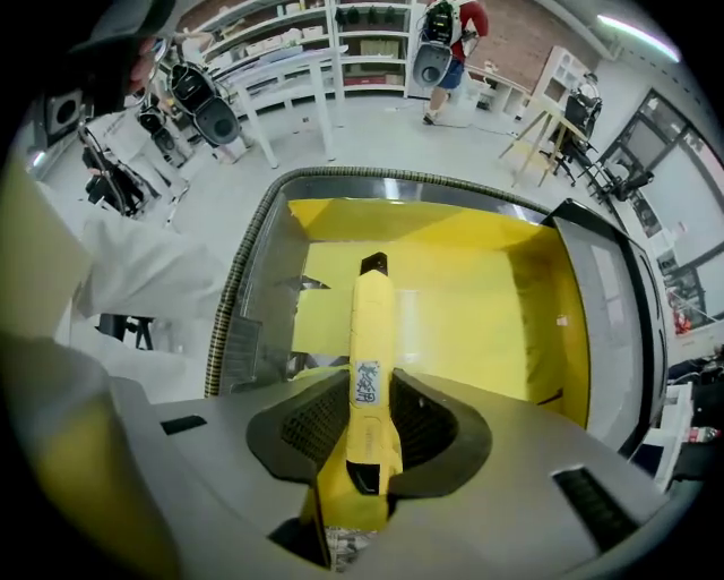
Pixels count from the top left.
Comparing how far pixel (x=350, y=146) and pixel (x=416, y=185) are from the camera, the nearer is pixel (x=416, y=185).
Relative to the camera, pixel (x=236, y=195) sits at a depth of 43.4 in.
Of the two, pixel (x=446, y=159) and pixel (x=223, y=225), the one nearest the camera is pixel (x=223, y=225).
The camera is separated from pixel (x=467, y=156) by 47.4 in.
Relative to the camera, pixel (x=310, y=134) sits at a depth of 53.8 in.
